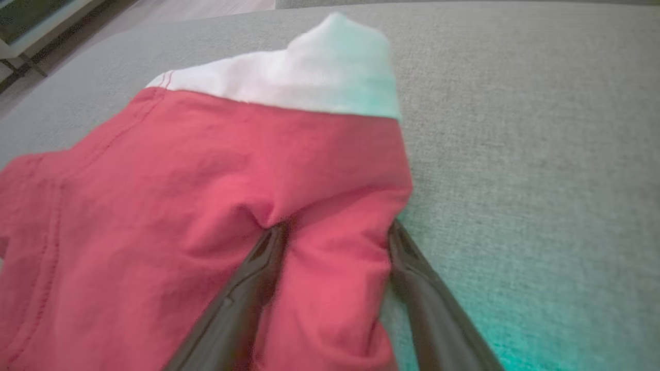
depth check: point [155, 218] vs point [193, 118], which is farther point [193, 118]
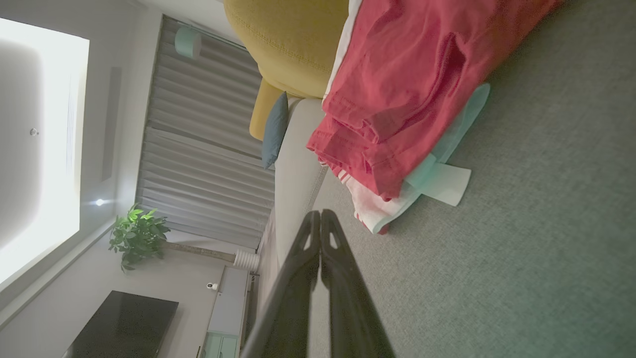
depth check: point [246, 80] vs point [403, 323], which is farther point [246, 80]
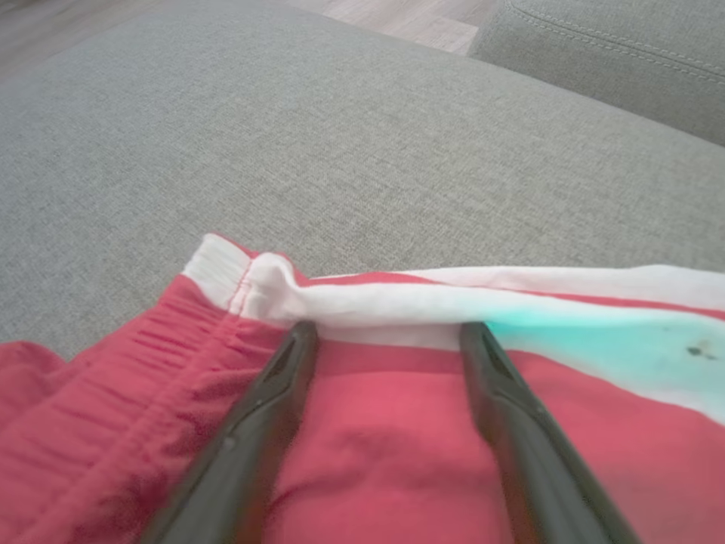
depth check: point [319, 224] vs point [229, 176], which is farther point [229, 176]
